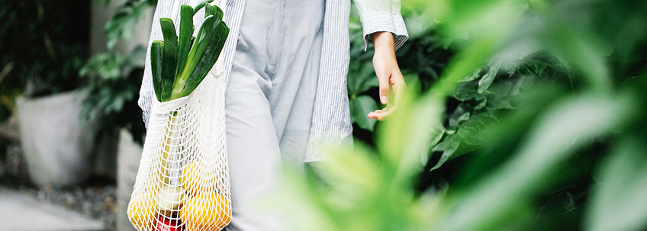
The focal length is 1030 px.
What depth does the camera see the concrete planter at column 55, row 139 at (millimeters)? 4849 mm.
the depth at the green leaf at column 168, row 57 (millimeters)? 1928 mm.
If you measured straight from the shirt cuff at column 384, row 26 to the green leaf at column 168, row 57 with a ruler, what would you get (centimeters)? 50.9 cm.
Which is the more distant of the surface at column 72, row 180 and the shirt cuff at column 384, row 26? The surface at column 72, row 180.
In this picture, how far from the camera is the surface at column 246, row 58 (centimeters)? 216.0 cm.
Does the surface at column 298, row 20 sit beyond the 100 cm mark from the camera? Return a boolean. True
